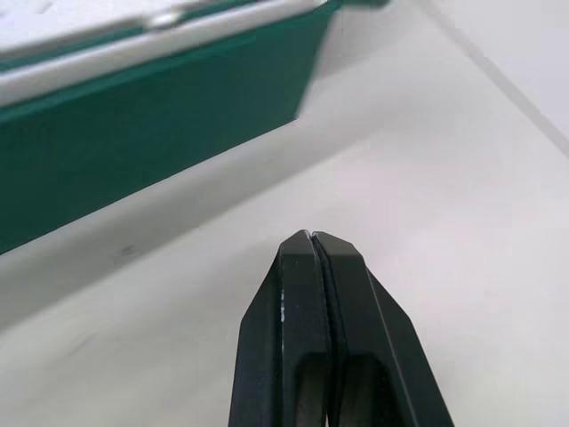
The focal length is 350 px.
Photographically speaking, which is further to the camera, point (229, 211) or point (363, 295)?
point (229, 211)

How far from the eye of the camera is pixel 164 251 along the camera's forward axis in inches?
5.14

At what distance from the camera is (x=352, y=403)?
60 millimetres

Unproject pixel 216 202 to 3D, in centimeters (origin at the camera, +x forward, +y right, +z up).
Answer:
(14.3, -2.8, 0.4)

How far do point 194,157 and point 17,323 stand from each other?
0.272 ft

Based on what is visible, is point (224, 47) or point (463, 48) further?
point (463, 48)

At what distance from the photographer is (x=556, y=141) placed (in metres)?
0.197

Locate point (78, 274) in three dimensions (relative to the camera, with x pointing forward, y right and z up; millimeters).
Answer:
(122, -72, -22)

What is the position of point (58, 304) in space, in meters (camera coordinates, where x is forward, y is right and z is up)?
(0.117, -0.076, -0.031)

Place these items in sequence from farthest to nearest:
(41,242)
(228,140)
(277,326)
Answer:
1. (228,140)
2. (41,242)
3. (277,326)

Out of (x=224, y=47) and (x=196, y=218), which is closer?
(x=224, y=47)

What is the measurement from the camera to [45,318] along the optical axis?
115 millimetres

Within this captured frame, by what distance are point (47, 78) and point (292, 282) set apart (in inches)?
2.99

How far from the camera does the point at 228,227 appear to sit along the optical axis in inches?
5.50

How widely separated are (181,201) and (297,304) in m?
0.091

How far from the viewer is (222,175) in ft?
0.490

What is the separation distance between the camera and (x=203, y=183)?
0.479 ft

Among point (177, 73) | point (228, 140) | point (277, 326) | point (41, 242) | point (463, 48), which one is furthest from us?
point (463, 48)

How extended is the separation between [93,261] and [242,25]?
0.094 meters

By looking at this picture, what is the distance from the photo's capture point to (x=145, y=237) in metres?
0.132

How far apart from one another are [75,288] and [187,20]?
95 millimetres

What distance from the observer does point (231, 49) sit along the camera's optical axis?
10.4 centimetres

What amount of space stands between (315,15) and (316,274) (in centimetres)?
8.9
